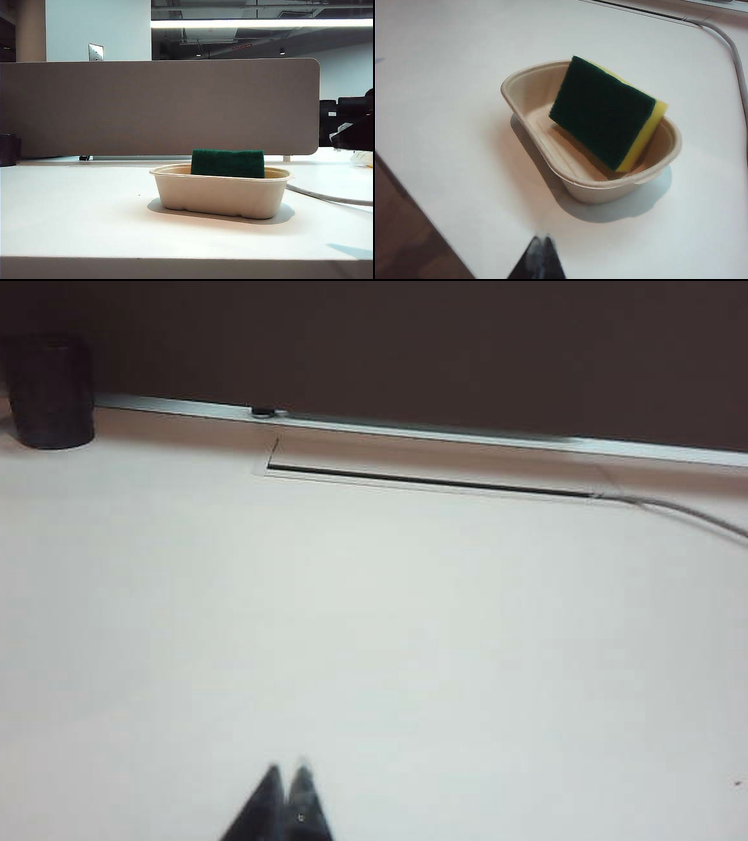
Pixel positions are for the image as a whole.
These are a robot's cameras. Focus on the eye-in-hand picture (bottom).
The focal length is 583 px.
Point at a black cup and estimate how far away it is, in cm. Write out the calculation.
Position in the image: (51, 391)
Edges: (43, 333), (54, 449)
Span in the image = sqrt((54 - 43)^2 + (449 - 333)^2) = 117 px
True span ≈ 11.1 cm
Distance from the camera = focal length * true span / span in the image = 583 * 11.1 / 117 = 55.3 cm
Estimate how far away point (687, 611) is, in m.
0.438
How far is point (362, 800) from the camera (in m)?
0.277
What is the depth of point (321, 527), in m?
0.507
